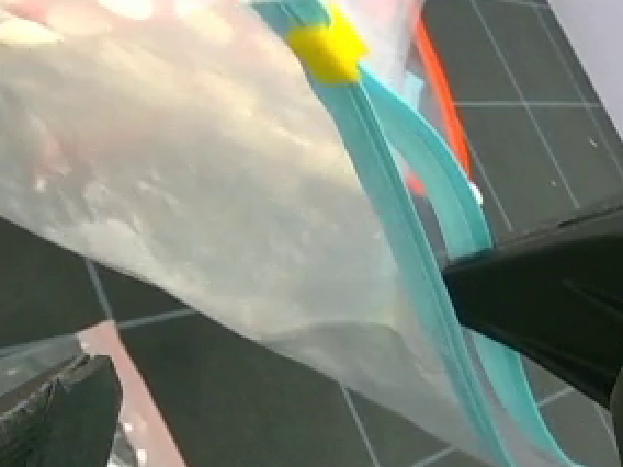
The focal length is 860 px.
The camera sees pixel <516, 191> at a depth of 61.9 cm.
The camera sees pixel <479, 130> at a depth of 62.5 cm.
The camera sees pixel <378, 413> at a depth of 43.5 cm.
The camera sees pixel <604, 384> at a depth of 21.2 cm.
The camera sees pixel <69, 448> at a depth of 12.9 cm.
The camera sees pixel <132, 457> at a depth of 34.2 cm.
